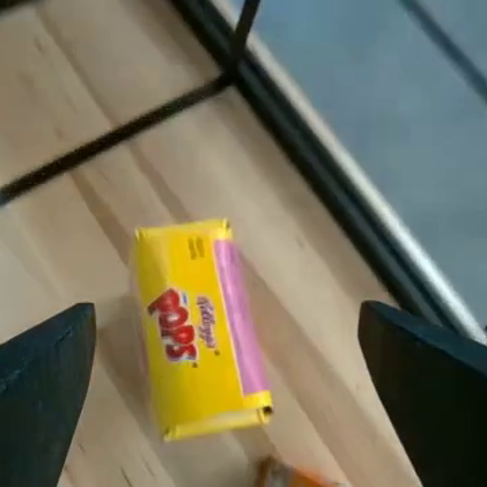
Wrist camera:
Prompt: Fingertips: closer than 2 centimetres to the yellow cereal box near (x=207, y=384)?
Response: No

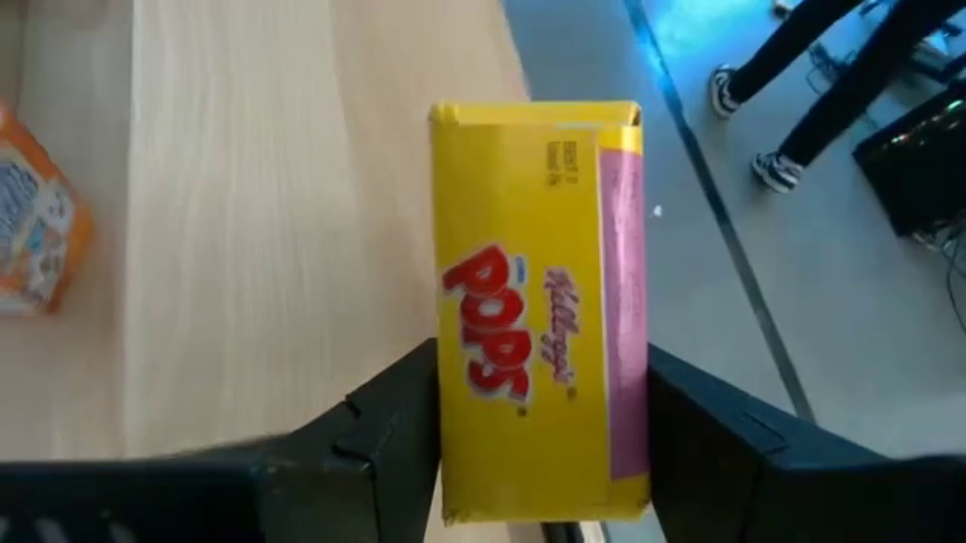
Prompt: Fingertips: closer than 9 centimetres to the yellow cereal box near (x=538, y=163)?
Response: Yes

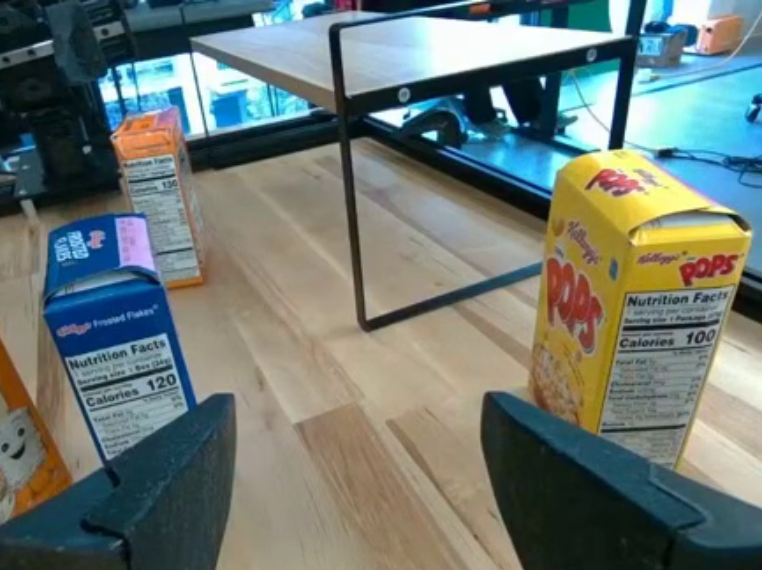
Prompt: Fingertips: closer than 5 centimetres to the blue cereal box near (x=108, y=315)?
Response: No

